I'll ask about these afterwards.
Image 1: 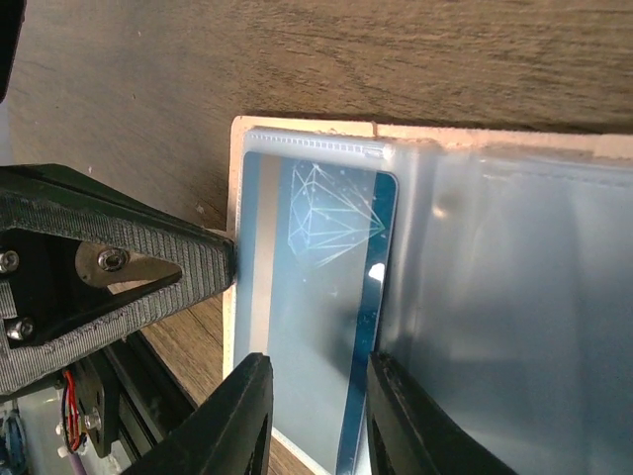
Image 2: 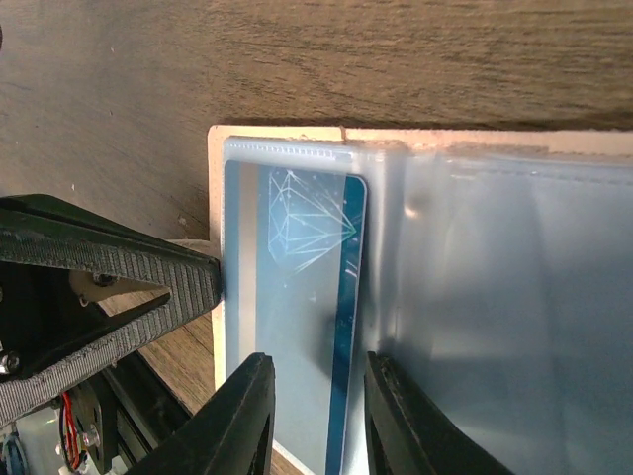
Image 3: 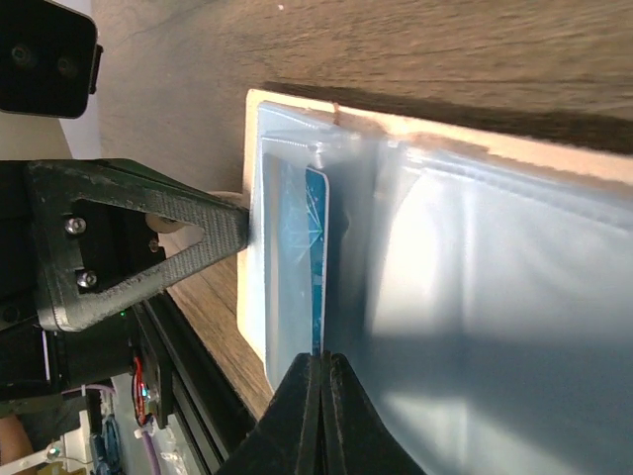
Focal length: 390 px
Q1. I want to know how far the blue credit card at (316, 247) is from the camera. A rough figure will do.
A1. Roughly 11cm

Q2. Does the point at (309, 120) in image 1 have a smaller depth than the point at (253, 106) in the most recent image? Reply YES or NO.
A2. YES

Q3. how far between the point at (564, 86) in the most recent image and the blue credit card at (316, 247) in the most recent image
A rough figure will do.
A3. Roughly 7cm

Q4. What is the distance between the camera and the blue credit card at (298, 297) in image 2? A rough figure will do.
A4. Roughly 10cm

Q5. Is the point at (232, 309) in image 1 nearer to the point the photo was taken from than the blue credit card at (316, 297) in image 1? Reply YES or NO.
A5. NO

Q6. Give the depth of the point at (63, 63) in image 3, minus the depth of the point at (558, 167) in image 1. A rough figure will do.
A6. 9cm

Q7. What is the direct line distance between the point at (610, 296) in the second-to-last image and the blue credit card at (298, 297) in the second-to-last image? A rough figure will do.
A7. Roughly 7cm

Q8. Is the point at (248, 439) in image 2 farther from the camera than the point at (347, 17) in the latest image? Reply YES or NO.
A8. NO

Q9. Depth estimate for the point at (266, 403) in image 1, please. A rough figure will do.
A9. Roughly 9cm

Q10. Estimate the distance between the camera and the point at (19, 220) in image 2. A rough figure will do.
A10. Roughly 11cm

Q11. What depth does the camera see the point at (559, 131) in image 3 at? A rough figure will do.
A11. Roughly 6cm

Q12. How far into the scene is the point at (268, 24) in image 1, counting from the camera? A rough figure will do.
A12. Roughly 12cm

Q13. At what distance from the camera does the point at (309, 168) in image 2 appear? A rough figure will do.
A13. Roughly 10cm

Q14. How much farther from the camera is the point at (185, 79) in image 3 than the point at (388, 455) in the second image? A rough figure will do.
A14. 14cm

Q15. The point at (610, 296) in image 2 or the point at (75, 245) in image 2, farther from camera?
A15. The point at (75, 245) in image 2

